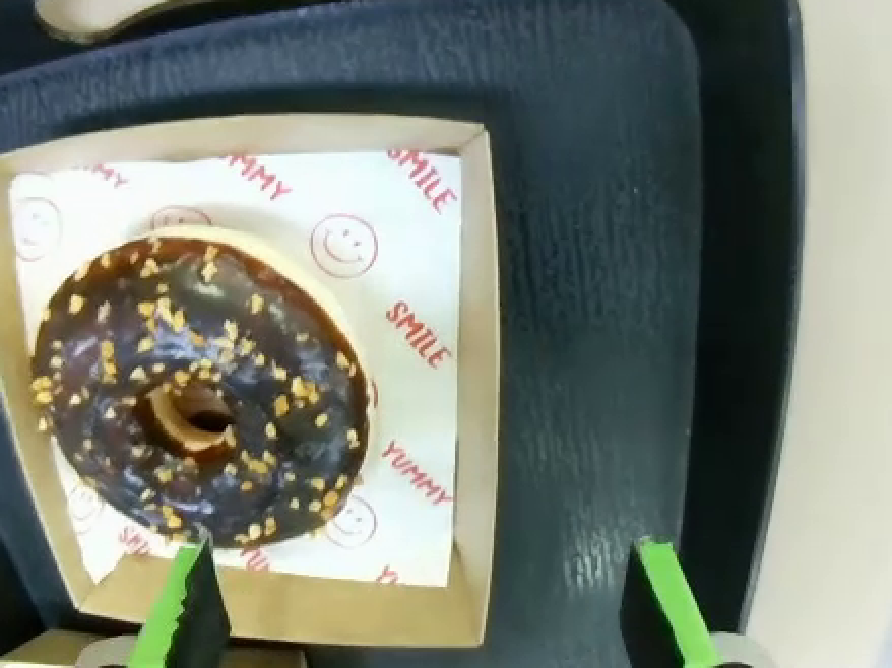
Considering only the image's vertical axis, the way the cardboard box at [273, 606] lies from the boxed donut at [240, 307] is down.
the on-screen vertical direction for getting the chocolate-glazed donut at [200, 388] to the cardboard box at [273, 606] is down
